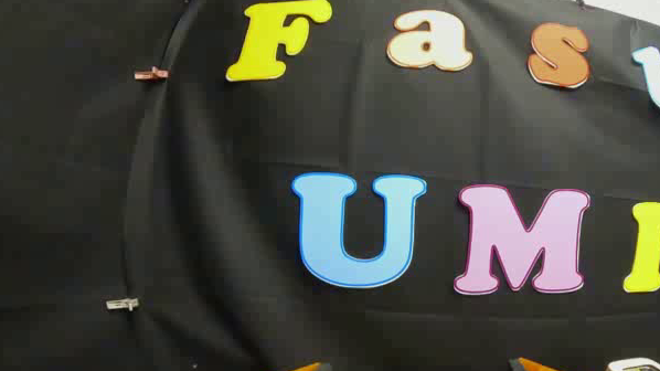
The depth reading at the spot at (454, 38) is 932mm.
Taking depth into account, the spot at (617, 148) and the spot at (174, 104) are 1361mm apart.
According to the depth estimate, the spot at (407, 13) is 976mm from the camera.
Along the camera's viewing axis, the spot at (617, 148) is 771mm out.
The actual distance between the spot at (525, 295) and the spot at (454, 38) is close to 869mm.
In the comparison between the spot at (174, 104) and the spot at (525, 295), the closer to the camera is the spot at (525, 295).
